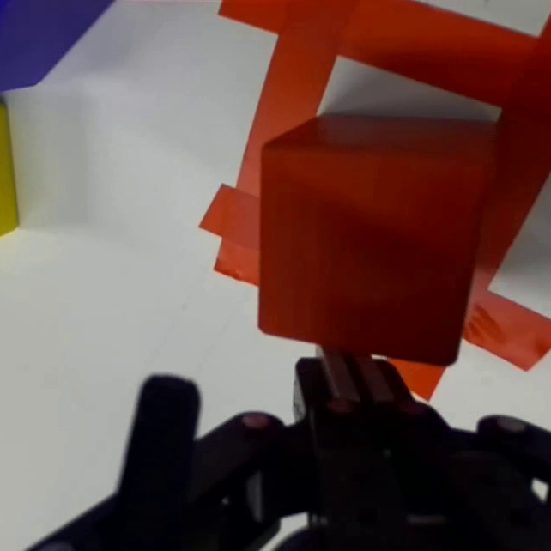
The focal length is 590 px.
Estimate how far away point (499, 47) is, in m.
0.148
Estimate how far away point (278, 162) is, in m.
0.134
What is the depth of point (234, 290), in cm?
21.0
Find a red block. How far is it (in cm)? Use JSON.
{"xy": [375, 181], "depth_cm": 12.7}
